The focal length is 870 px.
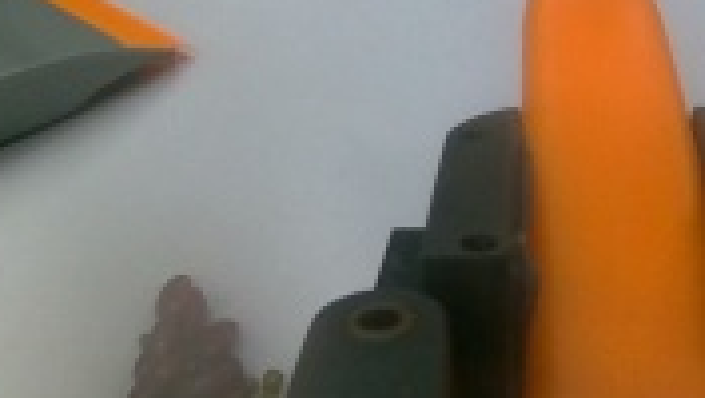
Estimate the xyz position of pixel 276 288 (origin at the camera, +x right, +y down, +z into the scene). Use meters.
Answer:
(-0.018, 0.022, 0.226)

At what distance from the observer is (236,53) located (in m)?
0.317

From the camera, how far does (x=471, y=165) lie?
93mm

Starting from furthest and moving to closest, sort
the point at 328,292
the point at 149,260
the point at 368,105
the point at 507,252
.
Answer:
the point at 368,105 → the point at 149,260 → the point at 328,292 → the point at 507,252

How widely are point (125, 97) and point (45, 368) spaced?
11.4cm

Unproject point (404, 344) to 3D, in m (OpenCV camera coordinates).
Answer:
(0.004, 0.011, 0.070)

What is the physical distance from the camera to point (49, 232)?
265mm

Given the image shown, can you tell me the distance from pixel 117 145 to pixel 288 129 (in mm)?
56

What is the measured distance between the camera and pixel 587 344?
0.078 meters

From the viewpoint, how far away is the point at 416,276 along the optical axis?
84 mm

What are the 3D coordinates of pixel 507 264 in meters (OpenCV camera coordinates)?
(0.014, 0.006, 0.076)

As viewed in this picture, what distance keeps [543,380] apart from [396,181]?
0.553 feet

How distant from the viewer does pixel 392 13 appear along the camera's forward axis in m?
0.315

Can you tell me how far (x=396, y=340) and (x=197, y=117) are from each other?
9.09 inches

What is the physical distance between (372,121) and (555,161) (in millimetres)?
181

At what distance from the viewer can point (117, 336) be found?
0.228m

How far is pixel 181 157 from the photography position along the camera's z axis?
0.278 m

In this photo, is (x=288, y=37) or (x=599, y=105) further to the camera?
(x=288, y=37)

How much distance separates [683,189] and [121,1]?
1.041 ft

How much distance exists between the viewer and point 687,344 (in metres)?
0.076

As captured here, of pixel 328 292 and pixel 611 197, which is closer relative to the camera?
pixel 611 197

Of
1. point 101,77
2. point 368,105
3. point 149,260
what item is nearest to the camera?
point 149,260

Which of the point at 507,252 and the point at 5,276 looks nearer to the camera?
the point at 507,252
